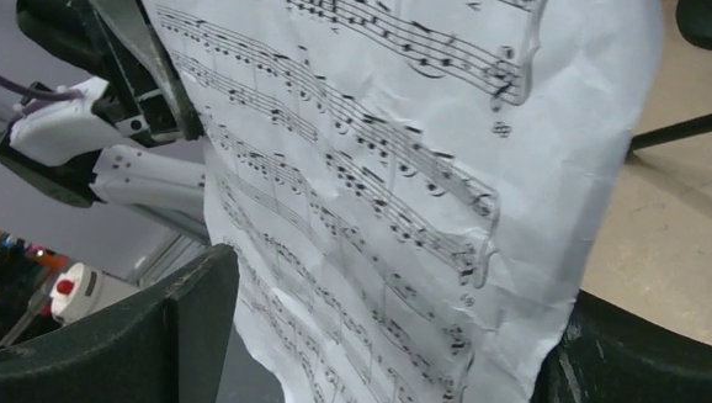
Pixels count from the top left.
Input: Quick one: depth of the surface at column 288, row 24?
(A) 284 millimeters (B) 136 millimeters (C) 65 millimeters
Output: B
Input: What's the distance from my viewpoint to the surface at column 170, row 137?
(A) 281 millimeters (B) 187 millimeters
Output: A
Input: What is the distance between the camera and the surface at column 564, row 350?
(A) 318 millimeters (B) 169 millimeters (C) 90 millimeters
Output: C
